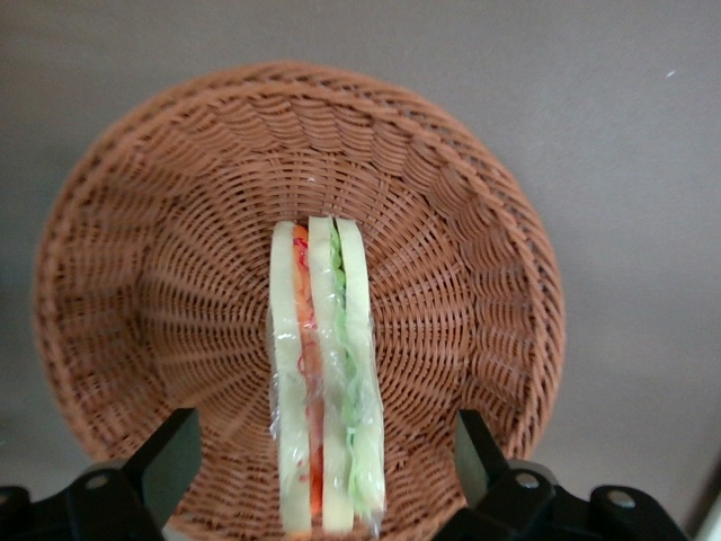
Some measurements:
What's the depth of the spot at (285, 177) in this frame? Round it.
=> 0.26 m
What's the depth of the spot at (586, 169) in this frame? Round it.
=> 0.26 m
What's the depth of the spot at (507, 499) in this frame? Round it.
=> 0.10 m
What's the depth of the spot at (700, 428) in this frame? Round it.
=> 0.30 m
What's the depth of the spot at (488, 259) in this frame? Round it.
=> 0.24 m
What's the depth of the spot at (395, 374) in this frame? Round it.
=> 0.28 m
